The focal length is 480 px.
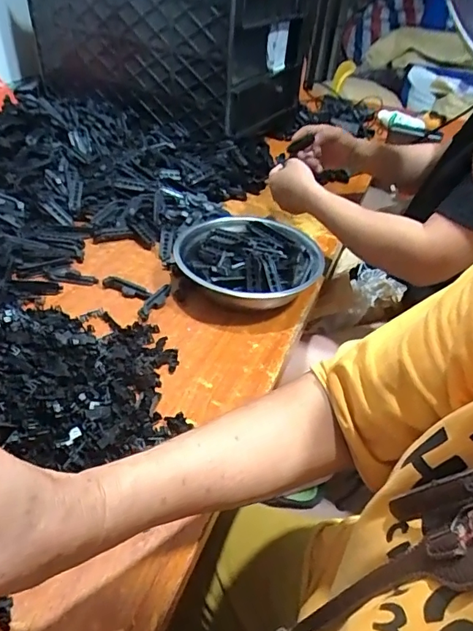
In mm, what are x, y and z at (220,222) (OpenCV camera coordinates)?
(-25, -146, 744)

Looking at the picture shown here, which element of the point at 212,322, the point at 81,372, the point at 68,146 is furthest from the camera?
the point at 68,146

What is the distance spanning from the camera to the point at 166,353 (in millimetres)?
571

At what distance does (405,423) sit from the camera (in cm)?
31.5

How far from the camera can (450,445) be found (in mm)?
262

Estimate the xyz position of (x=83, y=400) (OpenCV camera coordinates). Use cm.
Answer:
(-14.7, 8.2, 45.7)

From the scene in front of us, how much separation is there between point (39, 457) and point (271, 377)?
0.872 ft

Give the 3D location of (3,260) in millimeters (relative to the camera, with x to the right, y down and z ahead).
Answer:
(-324, -76, 662)

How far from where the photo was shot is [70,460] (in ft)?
1.370

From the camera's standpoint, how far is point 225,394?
0.534 m

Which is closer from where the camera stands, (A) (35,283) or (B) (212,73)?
(A) (35,283)

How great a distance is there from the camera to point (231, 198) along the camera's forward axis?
931 millimetres

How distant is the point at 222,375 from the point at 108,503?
0.300 m

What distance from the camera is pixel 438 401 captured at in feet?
0.960

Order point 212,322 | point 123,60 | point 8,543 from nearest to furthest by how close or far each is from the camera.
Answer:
point 8,543 → point 212,322 → point 123,60

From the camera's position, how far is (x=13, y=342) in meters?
0.462

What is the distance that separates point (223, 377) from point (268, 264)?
0.185 metres

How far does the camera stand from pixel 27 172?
857 mm

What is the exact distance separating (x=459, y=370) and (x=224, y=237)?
469mm

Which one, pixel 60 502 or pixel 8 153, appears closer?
pixel 60 502

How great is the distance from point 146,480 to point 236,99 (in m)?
0.975

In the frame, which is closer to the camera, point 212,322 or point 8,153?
point 212,322

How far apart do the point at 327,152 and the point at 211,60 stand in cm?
36.7
